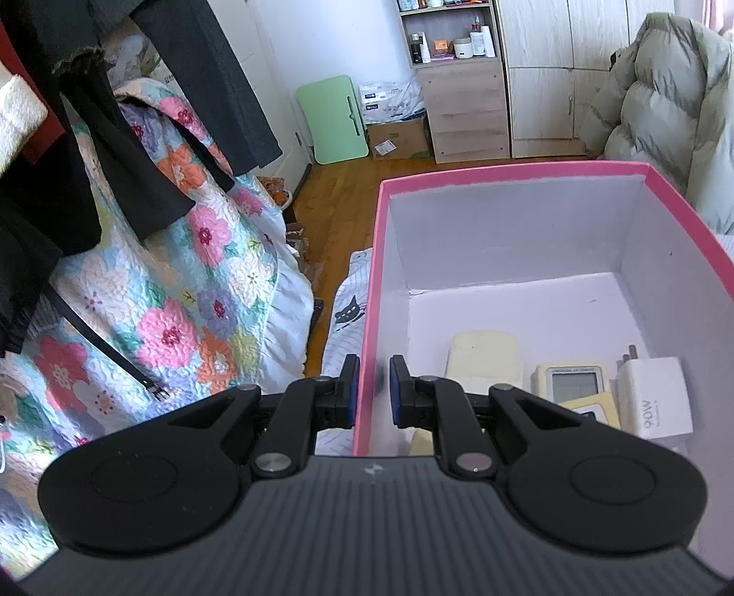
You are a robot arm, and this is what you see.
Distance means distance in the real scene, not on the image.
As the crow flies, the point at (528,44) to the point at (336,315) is 177.4 centimeters.
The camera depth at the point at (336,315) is 29.5 centimeters.
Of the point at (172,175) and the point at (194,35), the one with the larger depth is the point at (172,175).
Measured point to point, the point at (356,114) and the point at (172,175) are 158.5 centimeters apart.
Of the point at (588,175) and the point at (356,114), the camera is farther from the point at (356,114).
